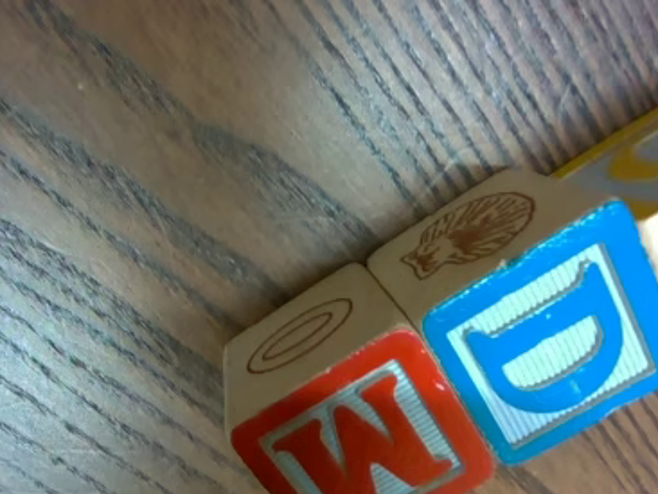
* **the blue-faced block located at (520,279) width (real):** 0.03 m
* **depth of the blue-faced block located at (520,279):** 0.08 m
